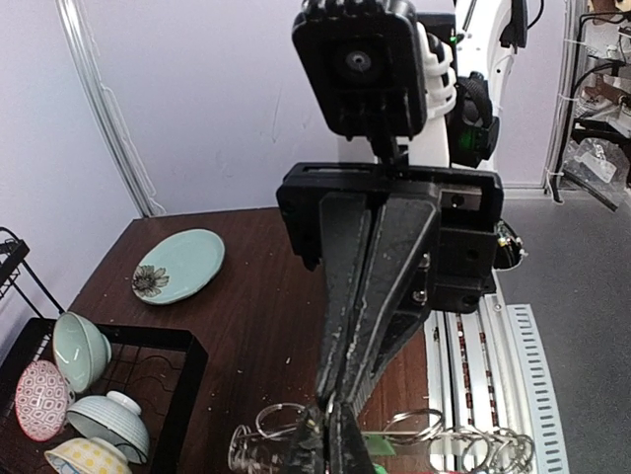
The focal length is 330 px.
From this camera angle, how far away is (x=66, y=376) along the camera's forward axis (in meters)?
0.37

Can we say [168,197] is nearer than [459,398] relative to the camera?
No

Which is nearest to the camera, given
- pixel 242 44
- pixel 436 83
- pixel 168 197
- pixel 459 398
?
pixel 436 83

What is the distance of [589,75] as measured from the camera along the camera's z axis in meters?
0.43

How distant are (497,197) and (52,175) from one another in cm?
77.4

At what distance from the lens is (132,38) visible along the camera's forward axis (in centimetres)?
53.7

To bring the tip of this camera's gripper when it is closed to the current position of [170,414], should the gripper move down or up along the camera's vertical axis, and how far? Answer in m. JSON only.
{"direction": "down", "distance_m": 0.134}

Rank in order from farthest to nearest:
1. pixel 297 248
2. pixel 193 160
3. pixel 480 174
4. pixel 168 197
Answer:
1. pixel 168 197
2. pixel 193 160
3. pixel 297 248
4. pixel 480 174

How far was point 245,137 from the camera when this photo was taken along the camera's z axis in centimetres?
68.2

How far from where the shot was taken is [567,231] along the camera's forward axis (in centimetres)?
51.7

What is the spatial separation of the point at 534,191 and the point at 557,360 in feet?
1.38

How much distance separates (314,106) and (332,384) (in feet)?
2.02

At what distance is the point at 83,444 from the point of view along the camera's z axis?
0.788 feet

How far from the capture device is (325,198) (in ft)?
0.43

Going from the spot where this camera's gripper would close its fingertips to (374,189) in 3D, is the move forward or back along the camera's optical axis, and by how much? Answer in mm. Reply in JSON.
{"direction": "forward", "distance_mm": 35}

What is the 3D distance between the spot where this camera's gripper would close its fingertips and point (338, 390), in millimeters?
9

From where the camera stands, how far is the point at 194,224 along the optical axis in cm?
71.4

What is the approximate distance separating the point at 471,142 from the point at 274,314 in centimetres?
37.1

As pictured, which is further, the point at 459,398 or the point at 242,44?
the point at 242,44

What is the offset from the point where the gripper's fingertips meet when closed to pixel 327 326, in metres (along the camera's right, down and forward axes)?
(0.000, -0.026, 0.012)

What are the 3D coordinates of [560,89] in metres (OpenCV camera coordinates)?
(0.461, -0.308, 0.487)

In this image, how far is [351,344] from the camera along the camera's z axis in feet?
0.33

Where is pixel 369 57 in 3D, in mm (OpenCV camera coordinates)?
(13, -54, 85)

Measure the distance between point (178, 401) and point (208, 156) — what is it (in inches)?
21.95

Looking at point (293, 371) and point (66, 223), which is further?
point (66, 223)

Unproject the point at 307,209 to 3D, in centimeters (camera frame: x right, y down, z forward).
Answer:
(-0.8, -1.6, 14.7)

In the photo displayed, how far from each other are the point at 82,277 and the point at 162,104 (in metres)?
0.43
